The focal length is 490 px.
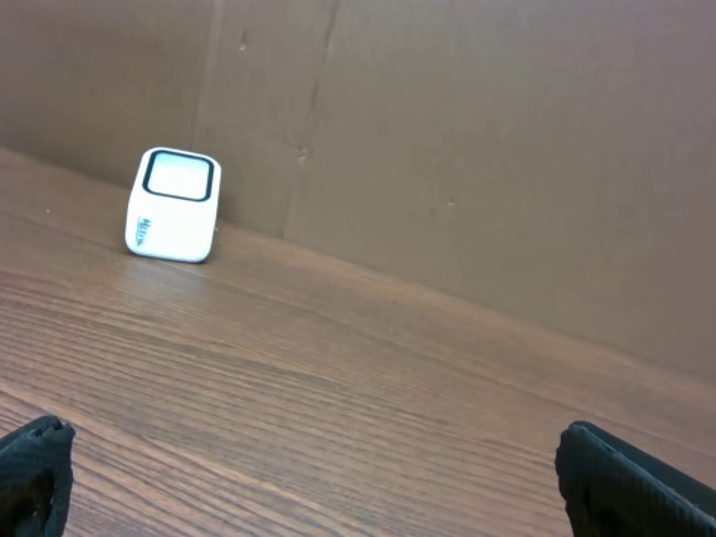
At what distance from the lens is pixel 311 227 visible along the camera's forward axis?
0.641m

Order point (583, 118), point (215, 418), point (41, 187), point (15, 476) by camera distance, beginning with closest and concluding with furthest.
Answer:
point (15, 476) < point (215, 418) < point (583, 118) < point (41, 187)

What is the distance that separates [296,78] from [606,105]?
0.347 meters

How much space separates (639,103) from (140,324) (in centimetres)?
54.7

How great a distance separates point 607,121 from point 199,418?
1.669 ft

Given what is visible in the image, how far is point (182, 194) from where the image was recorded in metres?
0.510

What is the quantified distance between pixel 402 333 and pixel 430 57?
12.06 inches

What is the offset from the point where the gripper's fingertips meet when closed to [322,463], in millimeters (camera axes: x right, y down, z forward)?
(-18, 99, 235)

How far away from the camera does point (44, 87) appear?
630 mm

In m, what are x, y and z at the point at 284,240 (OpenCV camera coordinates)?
(-0.100, -0.037, 0.649)

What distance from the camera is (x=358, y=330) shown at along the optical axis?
0.499 m

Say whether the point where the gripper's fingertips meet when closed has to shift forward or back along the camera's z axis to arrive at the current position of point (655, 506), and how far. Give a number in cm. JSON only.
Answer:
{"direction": "back", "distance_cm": 2.3}

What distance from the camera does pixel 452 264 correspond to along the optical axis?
0.629 metres

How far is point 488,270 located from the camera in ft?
2.047

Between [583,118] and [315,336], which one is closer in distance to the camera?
[315,336]

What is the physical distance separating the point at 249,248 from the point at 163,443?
32.5 centimetres

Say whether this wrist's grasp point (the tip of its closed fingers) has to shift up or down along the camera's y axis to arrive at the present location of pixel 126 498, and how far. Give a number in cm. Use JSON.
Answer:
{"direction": "down", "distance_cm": 9.6}

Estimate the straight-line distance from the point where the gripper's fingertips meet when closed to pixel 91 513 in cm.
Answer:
22.9

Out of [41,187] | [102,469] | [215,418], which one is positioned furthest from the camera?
[41,187]

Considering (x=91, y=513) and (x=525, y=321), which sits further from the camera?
(x=525, y=321)

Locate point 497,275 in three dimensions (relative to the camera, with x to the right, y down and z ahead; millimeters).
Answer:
(175, 8, 625)

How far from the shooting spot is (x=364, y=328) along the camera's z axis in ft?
1.646

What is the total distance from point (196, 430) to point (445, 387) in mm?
231

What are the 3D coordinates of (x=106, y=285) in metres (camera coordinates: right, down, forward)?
(-0.236, 0.016, 0.437)

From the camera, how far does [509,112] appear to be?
1.808ft

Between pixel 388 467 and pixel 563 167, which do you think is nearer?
pixel 388 467

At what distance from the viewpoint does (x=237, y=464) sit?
30.8 cm
